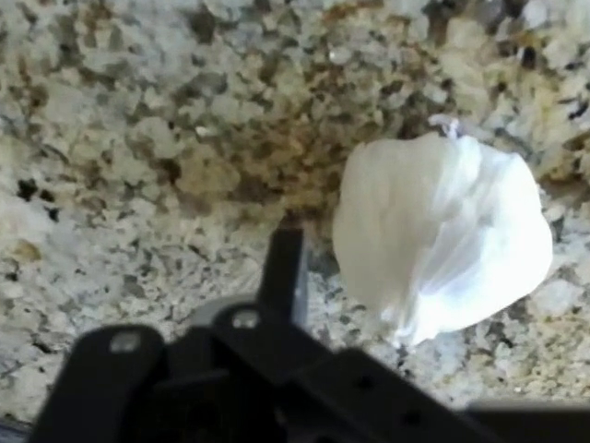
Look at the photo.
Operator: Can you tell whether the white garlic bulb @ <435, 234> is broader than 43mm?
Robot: yep
